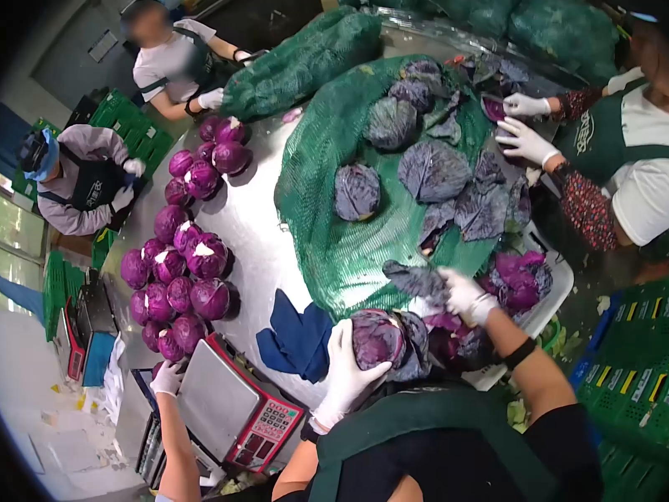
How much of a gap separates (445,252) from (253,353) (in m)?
0.55

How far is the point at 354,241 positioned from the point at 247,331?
37.2 centimetres

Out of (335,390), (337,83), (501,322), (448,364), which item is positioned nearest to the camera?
(501,322)

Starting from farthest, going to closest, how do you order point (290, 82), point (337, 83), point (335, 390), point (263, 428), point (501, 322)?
point (290, 82) → point (337, 83) → point (263, 428) → point (335, 390) → point (501, 322)

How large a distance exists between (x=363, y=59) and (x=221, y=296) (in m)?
0.89

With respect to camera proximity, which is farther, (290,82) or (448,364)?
(448,364)

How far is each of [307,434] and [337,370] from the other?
136 millimetres

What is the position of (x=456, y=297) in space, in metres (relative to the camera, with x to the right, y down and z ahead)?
(0.227, 0.088, 0.437)

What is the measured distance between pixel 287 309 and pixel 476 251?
0.47 meters

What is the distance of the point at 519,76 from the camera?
598 millimetres

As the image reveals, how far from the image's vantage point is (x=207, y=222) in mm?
775

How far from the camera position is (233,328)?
2.191ft

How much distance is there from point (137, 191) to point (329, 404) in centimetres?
130.1

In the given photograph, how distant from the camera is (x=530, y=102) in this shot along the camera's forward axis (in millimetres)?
453

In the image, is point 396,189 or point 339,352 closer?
point 339,352

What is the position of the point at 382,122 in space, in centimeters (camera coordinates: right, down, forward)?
(11.2, -31.4, 56.3)

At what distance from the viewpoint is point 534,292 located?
72.3cm

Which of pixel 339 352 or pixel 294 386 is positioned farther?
pixel 294 386

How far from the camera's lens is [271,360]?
57.5cm

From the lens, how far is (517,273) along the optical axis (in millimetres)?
739

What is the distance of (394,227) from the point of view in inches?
23.72

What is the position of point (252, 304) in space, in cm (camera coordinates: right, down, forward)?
(-22.1, 14.2, 65.8)

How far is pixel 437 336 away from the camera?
2.992 feet
